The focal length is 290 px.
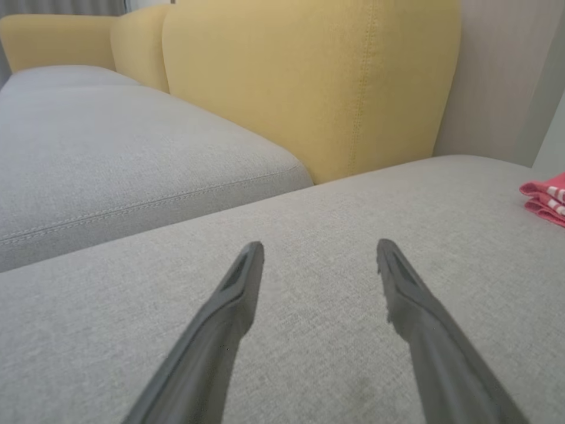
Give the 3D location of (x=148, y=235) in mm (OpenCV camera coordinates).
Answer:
(-113, 20, 259)

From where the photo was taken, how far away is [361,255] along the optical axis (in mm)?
209

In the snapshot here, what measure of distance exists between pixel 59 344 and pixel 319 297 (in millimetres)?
140

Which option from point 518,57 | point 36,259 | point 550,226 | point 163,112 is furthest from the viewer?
point 163,112

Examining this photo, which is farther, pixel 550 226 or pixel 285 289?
pixel 550 226

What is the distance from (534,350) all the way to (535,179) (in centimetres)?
36.7

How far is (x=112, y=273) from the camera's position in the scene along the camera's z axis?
21.0cm

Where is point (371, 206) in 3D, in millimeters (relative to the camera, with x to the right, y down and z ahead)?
(92, -5, 287)

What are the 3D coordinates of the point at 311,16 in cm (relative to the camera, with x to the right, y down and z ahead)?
(5.2, -34.9, 51.7)

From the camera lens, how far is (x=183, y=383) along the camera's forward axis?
0.190 ft

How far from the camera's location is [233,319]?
3.05 inches

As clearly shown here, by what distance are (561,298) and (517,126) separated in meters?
0.53

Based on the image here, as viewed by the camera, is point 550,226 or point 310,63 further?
point 310,63

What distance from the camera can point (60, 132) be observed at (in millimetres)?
561

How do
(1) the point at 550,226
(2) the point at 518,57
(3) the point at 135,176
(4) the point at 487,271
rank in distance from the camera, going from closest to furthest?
(4) the point at 487,271
(1) the point at 550,226
(3) the point at 135,176
(2) the point at 518,57

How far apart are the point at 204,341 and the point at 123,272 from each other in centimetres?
17.0

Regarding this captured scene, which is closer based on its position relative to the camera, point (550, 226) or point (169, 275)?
point (169, 275)

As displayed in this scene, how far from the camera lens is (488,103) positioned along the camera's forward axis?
56.6 centimetres

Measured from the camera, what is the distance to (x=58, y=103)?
0.82 meters

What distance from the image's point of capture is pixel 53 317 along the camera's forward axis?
0.569 feet

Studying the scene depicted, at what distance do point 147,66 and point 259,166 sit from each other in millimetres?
1286

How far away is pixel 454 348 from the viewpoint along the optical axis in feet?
0.19

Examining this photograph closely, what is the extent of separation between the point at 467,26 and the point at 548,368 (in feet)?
2.28
